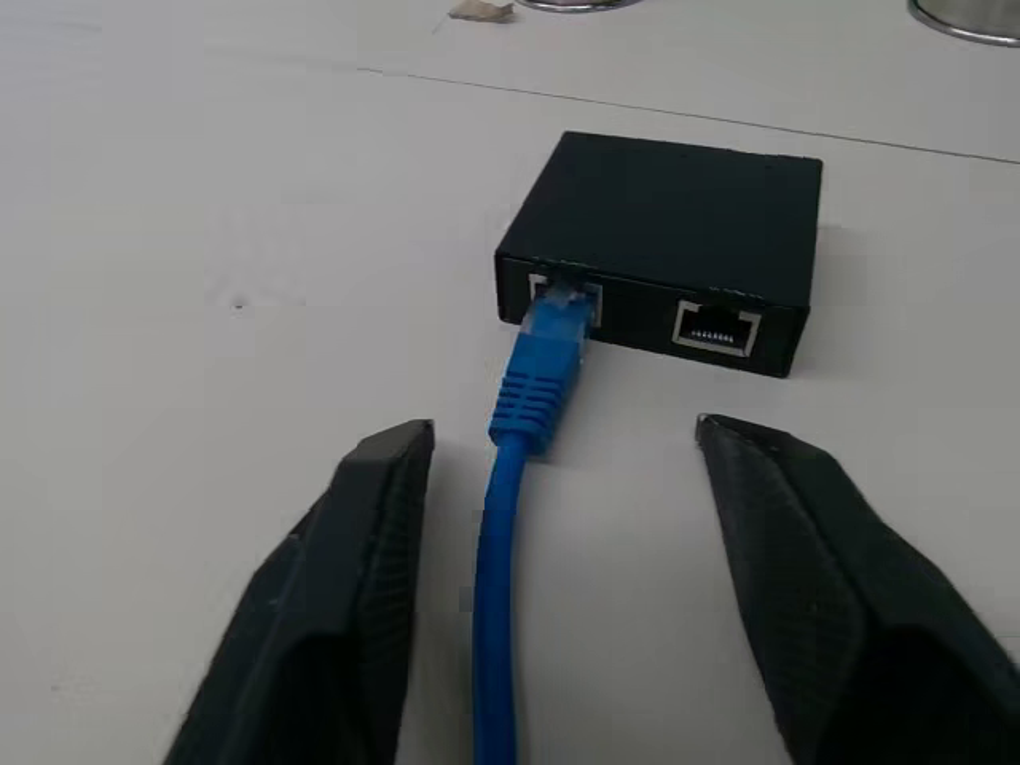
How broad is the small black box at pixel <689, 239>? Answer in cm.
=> Just about 5.6 cm.
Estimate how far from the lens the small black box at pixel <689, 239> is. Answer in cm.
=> 11.8 cm from the camera.
